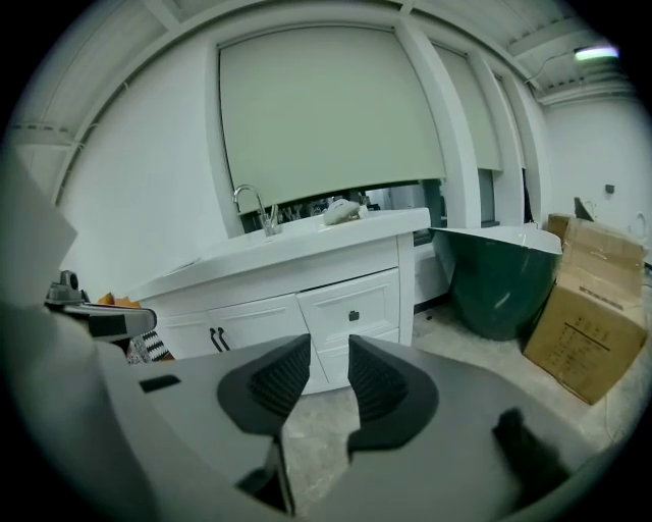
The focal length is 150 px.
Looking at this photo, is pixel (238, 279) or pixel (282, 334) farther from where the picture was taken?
I think pixel (282, 334).

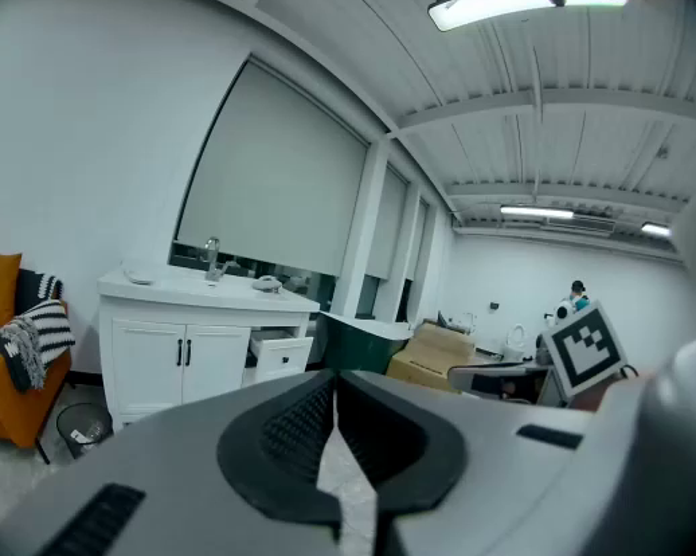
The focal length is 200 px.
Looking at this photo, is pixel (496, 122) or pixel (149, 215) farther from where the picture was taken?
I think pixel (496, 122).

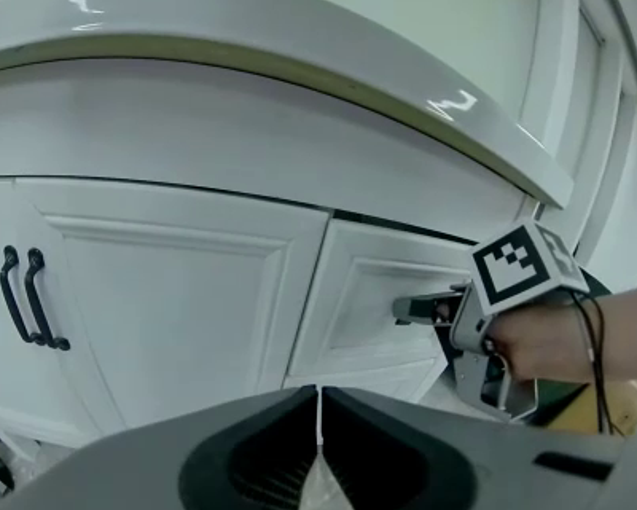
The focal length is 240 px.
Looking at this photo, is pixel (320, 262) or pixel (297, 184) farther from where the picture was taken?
I think pixel (320, 262).

